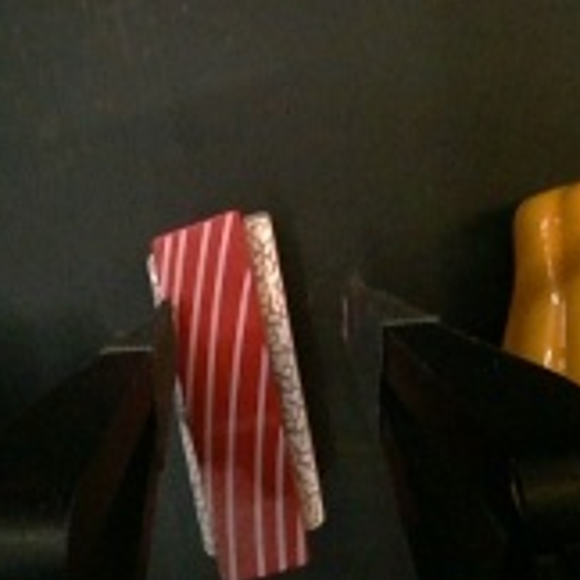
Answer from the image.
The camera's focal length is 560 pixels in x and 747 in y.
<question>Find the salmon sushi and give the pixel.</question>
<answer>x=234, y=399</answer>
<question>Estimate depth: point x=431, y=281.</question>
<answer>18.3 centimetres</answer>
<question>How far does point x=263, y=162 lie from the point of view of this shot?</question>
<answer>17.5 centimetres</answer>
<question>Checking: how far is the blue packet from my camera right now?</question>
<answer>I can't see the blue packet here.</answer>
